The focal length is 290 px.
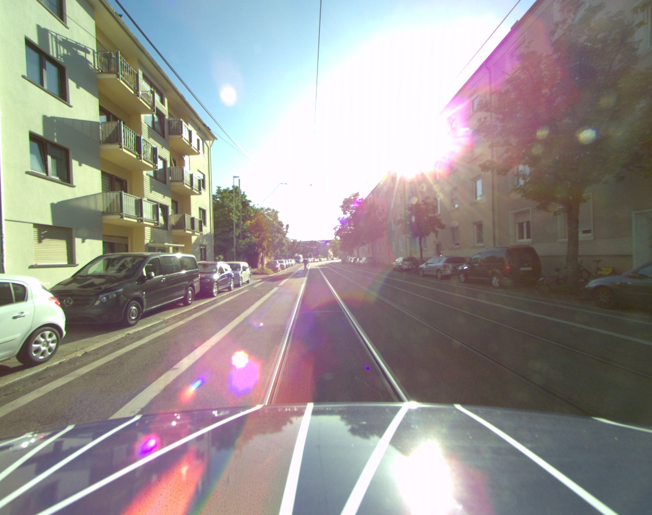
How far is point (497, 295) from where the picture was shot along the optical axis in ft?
40.0

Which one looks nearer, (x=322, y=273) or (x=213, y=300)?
(x=213, y=300)

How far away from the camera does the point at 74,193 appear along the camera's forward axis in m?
9.52

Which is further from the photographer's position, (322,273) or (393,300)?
(322,273)

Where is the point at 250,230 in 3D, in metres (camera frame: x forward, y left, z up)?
(29.87, 8.02, 2.87)

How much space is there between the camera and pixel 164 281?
8336 mm

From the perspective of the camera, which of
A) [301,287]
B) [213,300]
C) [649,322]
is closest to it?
[649,322]

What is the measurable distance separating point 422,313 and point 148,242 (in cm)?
1311

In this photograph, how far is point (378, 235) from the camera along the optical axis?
141 feet

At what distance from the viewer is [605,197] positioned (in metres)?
12.1

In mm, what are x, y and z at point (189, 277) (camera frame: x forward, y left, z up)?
(9935, 4879, -700)

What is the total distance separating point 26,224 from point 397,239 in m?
37.3

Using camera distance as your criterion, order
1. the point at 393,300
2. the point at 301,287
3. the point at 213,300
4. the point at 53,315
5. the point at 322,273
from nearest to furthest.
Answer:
the point at 53,315 → the point at 393,300 → the point at 213,300 → the point at 301,287 → the point at 322,273

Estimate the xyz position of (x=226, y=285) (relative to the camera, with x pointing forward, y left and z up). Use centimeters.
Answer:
(1375, 491, -137)

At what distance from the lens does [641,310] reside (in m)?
7.30

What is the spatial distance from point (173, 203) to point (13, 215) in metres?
10.9

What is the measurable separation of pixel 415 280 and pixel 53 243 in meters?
18.2

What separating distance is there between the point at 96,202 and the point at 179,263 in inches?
179

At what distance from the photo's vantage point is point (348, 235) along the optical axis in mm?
57535

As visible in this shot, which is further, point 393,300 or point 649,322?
point 393,300

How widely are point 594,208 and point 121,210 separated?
755 inches

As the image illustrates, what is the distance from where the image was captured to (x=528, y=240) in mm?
16613

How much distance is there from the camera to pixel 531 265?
12.7m
